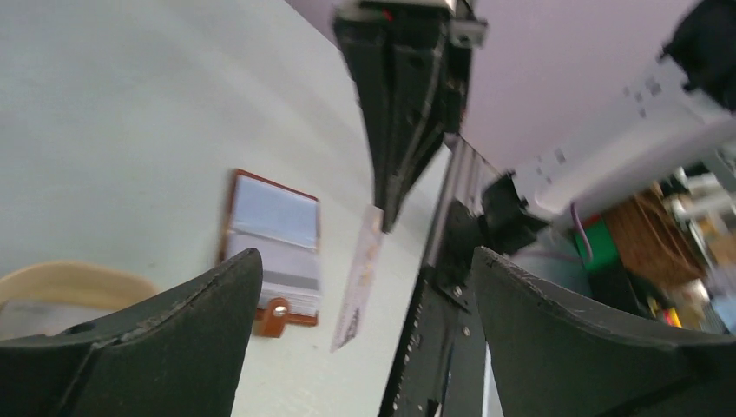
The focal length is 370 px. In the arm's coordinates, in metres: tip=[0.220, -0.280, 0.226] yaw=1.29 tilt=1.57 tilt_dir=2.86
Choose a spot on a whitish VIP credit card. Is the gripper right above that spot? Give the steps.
Whitish VIP credit card: pixel (353, 295)
Where the gripper would land: (209, 379)
Offset right in the picture ≈ 0.043 m
Offset up in the picture ≈ 0.026 m
Picture right, in the arm's axes = (cos(yaw), sin(yaw)) = (cos(1.29), sin(1.29)) = (0.277, 0.961)
Picture up, in the arm's axes = (-sin(yaw), cos(yaw)) = (-0.961, 0.277)
Move = offset right × picture right + offset up × picture up = 0.043 × (0.277, 0.961) + 0.026 × (-0.961, 0.277) = (-0.013, 0.049) m
Target = tip + move = (0.220, -0.280) + (-0.013, 0.049) = (0.207, -0.231) m
Distance to move = √((-0.013)² + 0.049²) = 0.051 m
Lined up (within 0.02 m)? 0.051 ≥ 0.02, so no
